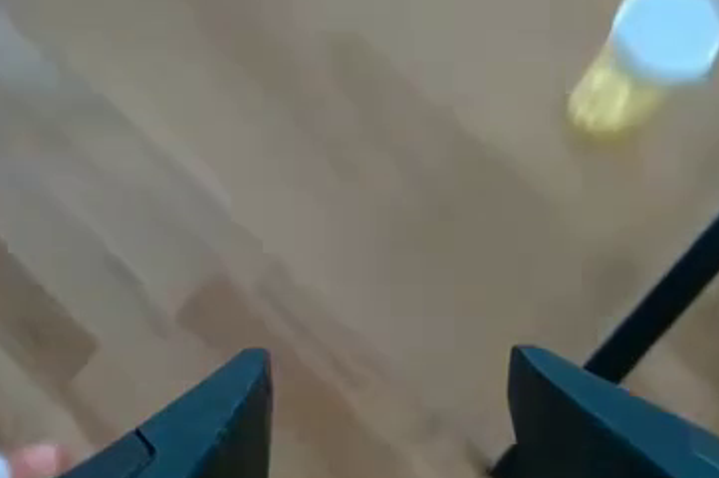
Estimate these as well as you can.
**The small yellowish bottle at column 660, row 50 would end up on which side, right or left, if the picture were turned through 180°?**
left

**If I slice the image with a vertical cut through the gripper, which piece, left or right, would contain the small yellowish bottle at column 660, row 50?**
right

